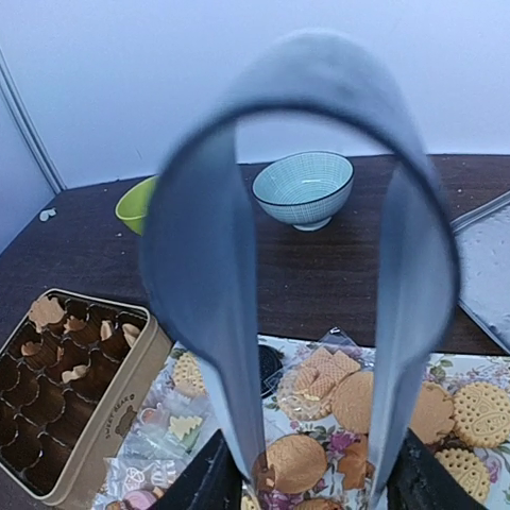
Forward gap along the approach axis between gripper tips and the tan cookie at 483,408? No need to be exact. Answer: 3 inches
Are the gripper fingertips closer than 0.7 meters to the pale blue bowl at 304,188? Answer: yes
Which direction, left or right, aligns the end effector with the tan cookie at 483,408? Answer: right
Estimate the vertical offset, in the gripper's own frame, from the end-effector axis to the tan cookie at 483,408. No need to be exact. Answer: 3 inches down
